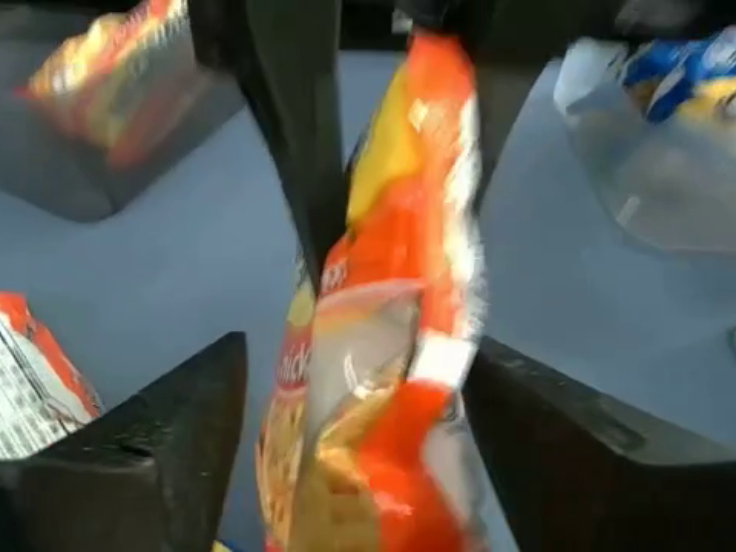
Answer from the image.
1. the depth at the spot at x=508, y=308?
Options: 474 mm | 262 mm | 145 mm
262 mm
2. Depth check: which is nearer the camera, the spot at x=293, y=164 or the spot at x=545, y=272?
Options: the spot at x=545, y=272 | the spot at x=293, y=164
the spot at x=293, y=164
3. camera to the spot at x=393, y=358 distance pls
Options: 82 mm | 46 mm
82 mm
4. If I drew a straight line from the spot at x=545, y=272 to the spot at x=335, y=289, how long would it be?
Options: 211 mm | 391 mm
211 mm
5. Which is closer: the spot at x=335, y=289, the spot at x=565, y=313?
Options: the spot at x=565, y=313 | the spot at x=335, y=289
the spot at x=335, y=289
